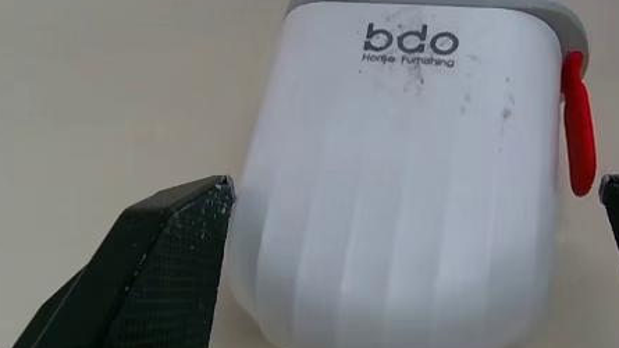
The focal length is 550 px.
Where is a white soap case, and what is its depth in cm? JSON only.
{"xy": [405, 208], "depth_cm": 9.2}
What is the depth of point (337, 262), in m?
0.090
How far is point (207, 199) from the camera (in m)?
0.091
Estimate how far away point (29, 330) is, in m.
0.060
